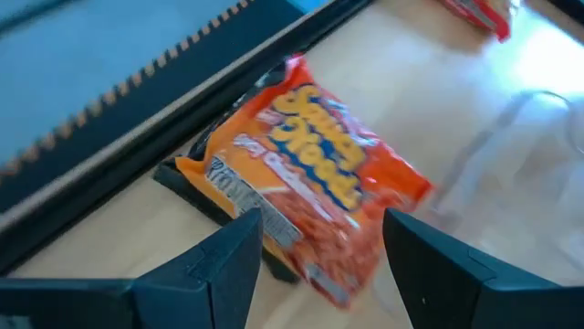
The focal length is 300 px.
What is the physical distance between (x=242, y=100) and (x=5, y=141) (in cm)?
119.6

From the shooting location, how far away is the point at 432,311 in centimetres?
7.5

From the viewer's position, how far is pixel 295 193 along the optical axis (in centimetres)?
17.2

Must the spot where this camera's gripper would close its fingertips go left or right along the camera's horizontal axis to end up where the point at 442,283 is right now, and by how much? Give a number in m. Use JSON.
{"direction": "right", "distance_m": 0.025}

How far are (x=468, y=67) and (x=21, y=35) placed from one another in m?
1.485

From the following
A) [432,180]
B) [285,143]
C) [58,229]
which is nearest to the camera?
[285,143]

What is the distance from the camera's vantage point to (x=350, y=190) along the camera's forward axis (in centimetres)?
18.5

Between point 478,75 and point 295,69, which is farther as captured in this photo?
point 478,75

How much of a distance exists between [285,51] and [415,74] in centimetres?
14.5

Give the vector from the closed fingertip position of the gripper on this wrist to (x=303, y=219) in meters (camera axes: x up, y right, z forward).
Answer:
(-0.011, -0.005, 0.061)

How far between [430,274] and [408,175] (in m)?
0.139

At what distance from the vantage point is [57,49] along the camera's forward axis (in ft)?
3.618

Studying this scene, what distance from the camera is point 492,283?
57 mm

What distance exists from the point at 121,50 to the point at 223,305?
4.494 ft

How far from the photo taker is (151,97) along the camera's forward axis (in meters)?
0.263

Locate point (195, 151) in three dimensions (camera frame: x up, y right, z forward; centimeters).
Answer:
(1.0, -6.3, 18.8)

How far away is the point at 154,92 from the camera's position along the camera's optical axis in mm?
266

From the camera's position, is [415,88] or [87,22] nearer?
[415,88]

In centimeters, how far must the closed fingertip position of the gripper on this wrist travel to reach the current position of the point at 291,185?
6.5

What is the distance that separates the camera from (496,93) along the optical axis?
331 millimetres

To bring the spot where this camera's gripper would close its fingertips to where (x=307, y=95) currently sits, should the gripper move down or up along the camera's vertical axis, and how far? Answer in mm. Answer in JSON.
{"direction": "up", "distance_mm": 67}

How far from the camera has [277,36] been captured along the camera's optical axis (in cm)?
29.2

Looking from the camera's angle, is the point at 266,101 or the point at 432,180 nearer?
the point at 266,101

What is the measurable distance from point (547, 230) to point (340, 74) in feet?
0.817

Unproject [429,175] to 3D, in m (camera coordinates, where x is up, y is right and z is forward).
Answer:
(-0.008, 0.127, 0.277)

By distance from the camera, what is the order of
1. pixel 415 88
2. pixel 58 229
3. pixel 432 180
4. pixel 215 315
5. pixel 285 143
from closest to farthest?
1. pixel 215 315
2. pixel 285 143
3. pixel 58 229
4. pixel 432 180
5. pixel 415 88

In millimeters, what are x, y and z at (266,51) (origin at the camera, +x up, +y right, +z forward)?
(110, -26, 279)
